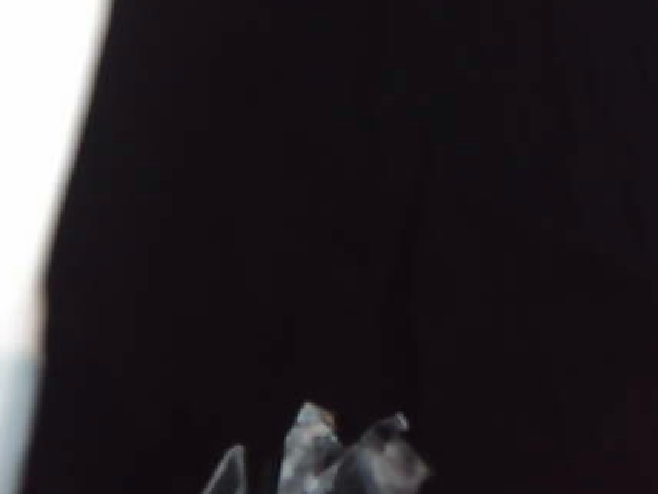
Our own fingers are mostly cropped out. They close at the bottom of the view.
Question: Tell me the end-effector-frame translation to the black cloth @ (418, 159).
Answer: right: 0.047 meters, down: 0.041 meters and forward: 0.192 meters

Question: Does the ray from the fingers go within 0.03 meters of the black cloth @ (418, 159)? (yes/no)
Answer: no

